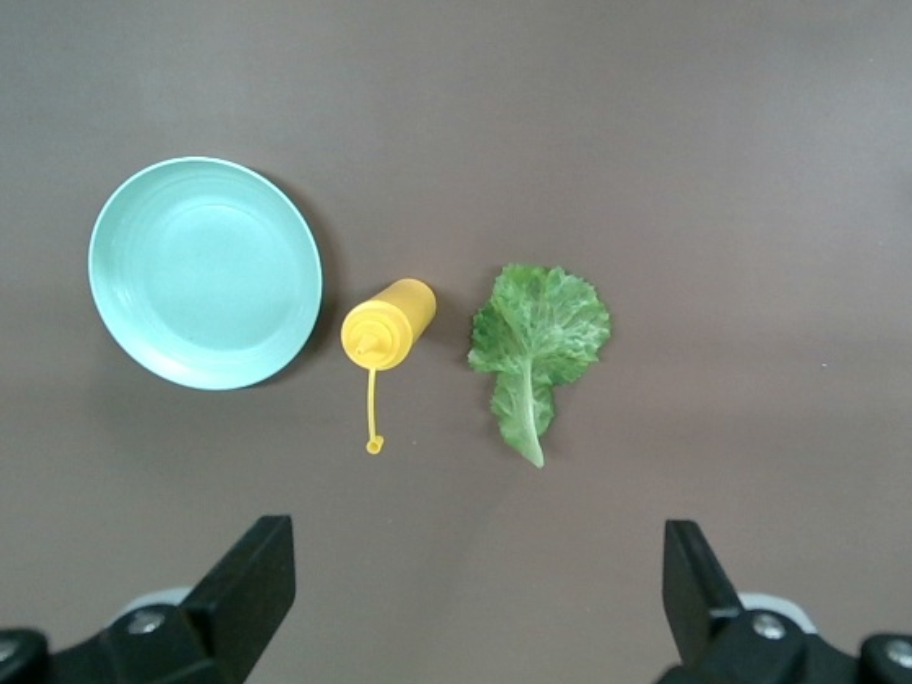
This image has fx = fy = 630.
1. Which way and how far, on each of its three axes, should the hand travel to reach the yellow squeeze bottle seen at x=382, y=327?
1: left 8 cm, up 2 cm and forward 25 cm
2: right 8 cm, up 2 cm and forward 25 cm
1: left 8 cm, up 2 cm and forward 25 cm
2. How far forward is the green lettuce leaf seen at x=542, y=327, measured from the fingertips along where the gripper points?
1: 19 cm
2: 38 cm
2: 38 cm
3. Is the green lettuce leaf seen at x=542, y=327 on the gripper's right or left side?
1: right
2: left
1: right
